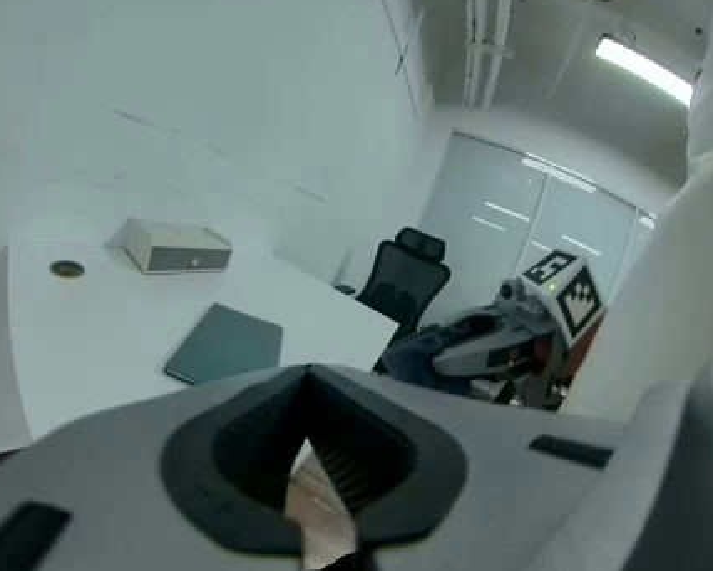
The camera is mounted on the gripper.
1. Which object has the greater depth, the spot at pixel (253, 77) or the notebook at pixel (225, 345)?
the spot at pixel (253, 77)
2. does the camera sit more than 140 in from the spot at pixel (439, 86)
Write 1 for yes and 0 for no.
0
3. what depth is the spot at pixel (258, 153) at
25.9 in
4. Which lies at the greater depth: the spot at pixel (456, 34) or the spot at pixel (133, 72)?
the spot at pixel (456, 34)
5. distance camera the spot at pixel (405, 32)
41.8 in
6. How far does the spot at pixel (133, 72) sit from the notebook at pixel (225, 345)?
21.5 in
